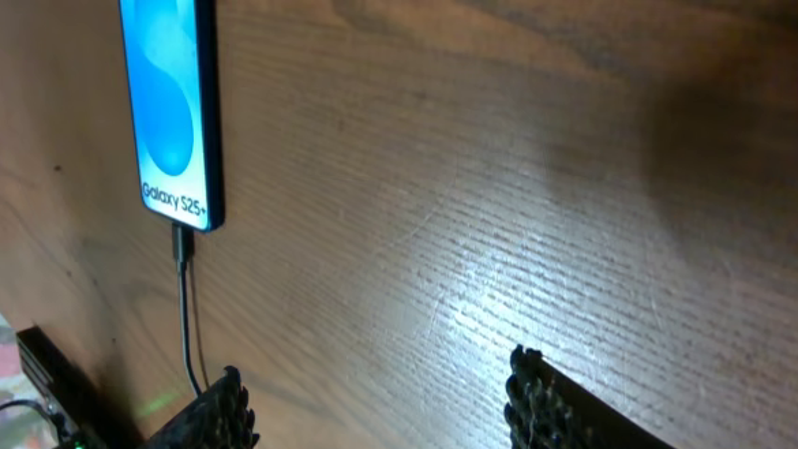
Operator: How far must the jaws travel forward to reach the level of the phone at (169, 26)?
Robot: 16.7 centimetres
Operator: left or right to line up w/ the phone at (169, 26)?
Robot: left
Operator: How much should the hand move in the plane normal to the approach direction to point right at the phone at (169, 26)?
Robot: left: 9.6 centimetres / up: 7.8 centimetres
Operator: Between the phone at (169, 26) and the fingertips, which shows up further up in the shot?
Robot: the phone at (169, 26)
